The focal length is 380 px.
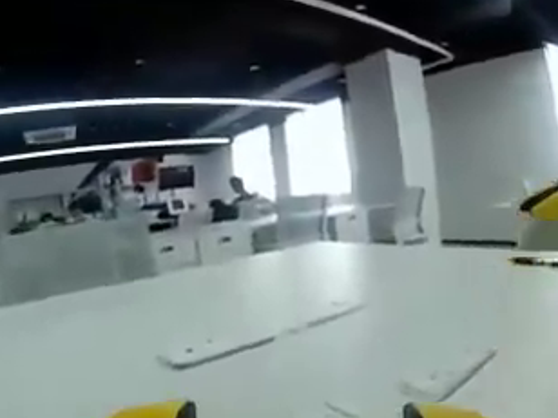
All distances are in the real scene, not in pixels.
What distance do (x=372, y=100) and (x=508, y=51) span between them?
2226 millimetres

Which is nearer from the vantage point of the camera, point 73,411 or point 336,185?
point 73,411

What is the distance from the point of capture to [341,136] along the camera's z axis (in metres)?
5.851

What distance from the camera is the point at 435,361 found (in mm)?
331

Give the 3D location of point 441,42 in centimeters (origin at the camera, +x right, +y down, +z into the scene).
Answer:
(216.4, -233.2, 459.4)

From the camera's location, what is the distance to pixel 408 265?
81.0 centimetres

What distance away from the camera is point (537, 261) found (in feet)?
2.127

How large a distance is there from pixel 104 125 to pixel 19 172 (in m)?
1.584

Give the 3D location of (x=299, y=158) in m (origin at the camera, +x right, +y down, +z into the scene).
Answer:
(0.339, -0.840, 6.325)

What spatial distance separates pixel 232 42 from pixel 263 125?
2132 mm

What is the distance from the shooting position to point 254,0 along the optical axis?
11.611 feet

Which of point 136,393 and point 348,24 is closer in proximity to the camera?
point 136,393

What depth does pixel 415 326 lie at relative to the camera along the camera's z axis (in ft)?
1.424

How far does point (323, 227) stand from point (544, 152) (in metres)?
3.176

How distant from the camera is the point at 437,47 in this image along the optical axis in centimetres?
468.5

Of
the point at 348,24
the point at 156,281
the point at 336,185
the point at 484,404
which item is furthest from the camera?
the point at 336,185

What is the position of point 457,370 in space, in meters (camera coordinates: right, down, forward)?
(0.163, 0.144, 0.302)

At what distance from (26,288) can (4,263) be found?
0.114m

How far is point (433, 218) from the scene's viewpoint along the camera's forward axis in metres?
4.829

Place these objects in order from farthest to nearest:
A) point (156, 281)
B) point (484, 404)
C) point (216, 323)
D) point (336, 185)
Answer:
point (336, 185), point (156, 281), point (216, 323), point (484, 404)

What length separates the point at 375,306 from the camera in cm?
54.1

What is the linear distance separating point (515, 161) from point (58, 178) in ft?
21.721

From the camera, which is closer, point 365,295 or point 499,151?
point 365,295
